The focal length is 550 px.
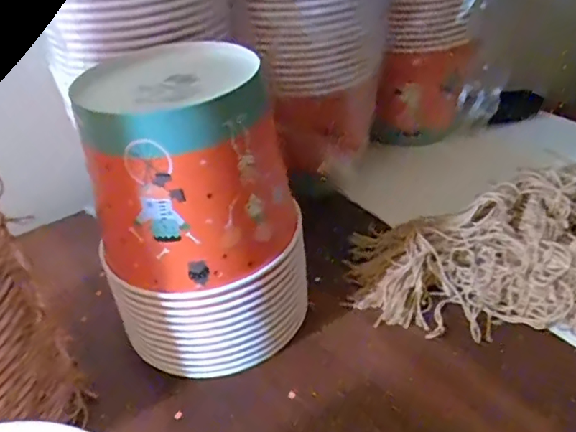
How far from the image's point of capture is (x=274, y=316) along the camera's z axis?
1.420 ft

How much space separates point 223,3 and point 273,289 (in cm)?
25.4

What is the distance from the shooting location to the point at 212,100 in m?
0.335

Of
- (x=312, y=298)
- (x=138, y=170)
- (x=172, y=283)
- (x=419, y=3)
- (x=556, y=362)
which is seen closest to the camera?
(x=138, y=170)

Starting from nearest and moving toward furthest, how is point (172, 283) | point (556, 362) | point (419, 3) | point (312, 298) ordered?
point (172, 283) < point (556, 362) < point (312, 298) < point (419, 3)

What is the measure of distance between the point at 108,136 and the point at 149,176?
0.113 feet

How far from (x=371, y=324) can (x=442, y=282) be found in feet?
0.251

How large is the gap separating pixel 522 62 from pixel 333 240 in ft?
1.117

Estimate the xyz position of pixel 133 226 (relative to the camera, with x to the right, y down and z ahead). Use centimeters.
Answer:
(-10.4, 0.7, 36.9)

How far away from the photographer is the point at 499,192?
0.525 m

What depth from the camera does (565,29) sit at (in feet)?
1.640

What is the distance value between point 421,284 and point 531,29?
11.36 inches

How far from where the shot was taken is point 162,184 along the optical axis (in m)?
0.346

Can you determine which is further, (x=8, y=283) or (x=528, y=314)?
(x=528, y=314)

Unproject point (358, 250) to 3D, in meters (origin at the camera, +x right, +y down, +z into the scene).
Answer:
(0.070, 0.034, 0.543)

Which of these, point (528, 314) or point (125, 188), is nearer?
point (125, 188)

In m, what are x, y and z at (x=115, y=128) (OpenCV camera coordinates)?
(-0.104, -0.053, 0.332)

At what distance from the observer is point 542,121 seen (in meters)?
0.789

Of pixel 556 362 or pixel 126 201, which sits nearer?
pixel 126 201

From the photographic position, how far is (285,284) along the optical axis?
0.441 meters

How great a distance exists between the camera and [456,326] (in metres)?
0.464

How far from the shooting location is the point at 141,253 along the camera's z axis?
38.1 cm

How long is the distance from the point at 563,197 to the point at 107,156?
407 mm
